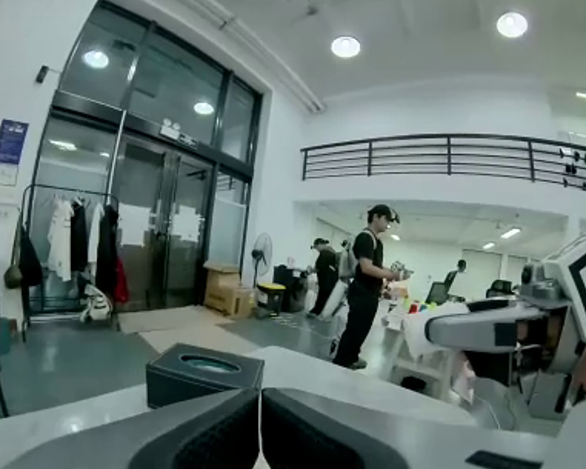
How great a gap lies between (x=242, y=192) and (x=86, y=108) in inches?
116.32

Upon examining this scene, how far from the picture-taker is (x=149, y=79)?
110.28 inches

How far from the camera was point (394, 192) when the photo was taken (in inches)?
168.15

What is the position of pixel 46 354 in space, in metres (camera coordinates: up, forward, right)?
(-0.935, 1.137, -2.065)

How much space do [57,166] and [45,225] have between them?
2.279ft

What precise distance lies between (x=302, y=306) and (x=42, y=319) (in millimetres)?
4255

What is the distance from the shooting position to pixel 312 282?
15.851ft

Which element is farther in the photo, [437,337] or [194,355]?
[194,355]

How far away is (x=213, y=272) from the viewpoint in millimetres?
3515

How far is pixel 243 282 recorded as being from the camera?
14.289 ft

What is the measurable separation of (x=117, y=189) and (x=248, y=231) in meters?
2.455

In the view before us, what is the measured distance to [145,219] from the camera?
2816mm

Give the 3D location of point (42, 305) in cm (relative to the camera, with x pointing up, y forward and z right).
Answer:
(-66.7, 162.4, -276.8)

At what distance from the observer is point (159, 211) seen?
3.003 m

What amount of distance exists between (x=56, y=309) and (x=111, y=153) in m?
2.075

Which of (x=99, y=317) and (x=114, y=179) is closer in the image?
(x=99, y=317)

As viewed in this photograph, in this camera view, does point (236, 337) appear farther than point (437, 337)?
Yes

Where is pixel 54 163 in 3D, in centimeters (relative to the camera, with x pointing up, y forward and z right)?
(94.5, 182.3, -258.7)

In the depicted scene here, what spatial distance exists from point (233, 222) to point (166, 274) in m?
1.650

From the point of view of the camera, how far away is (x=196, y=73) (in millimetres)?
3495

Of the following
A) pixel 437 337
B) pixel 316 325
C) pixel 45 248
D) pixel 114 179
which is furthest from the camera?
pixel 316 325

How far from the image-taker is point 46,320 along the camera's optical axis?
64.11 inches

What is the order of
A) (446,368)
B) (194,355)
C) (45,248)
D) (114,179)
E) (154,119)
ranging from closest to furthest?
(194,355) → (446,368) → (45,248) → (114,179) → (154,119)
